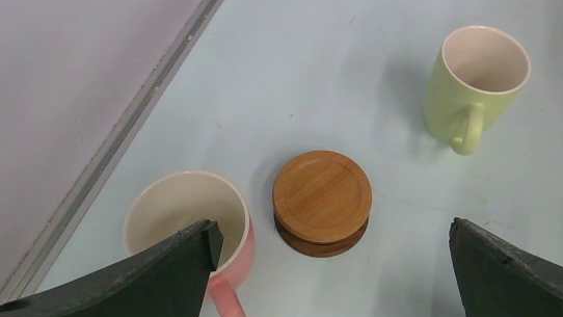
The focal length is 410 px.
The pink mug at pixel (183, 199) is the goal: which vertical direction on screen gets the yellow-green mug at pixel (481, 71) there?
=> Down.
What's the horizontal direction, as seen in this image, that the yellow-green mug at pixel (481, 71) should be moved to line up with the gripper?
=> Left.
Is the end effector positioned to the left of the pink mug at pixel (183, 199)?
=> No.
